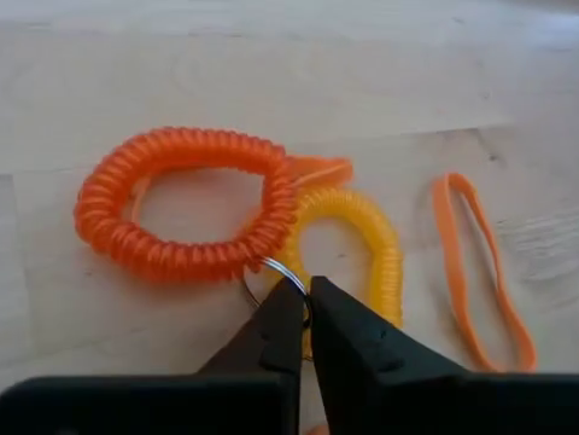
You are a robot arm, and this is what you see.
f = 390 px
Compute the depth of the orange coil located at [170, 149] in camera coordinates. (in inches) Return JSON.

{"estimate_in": 4.1}

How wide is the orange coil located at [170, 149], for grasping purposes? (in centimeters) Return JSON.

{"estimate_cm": 5.6}

